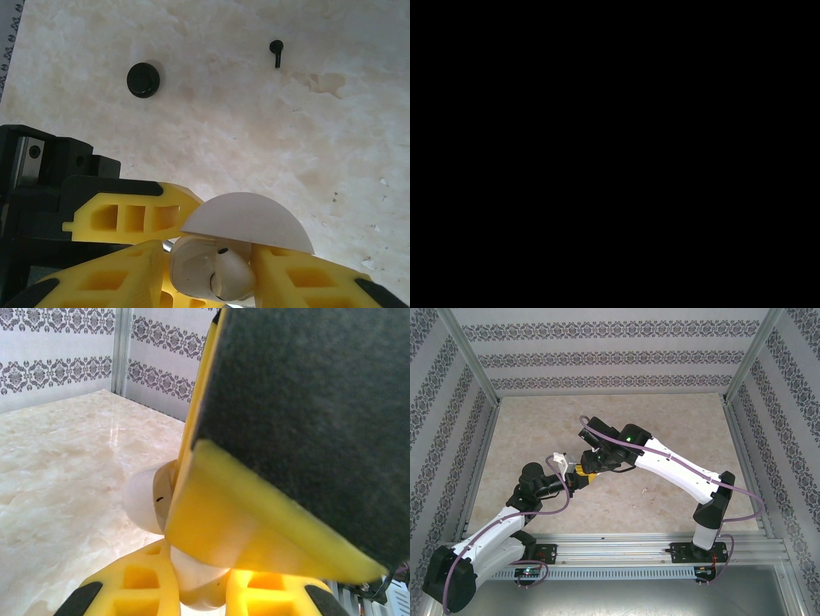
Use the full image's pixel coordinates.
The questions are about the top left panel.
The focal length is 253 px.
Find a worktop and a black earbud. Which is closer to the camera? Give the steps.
Worktop: pixel (224, 128), depth ~ 33.7 cm
Black earbud: pixel (275, 52), depth ~ 30.5 cm
Compare the depths: 30.5 < 33.7
Closer: black earbud
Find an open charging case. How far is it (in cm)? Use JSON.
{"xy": [186, 263], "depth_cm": 8.8}
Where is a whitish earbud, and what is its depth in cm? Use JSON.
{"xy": [228, 273], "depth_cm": 7.9}
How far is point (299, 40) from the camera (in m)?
0.303
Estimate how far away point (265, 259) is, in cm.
7.3
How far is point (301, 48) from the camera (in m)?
0.303
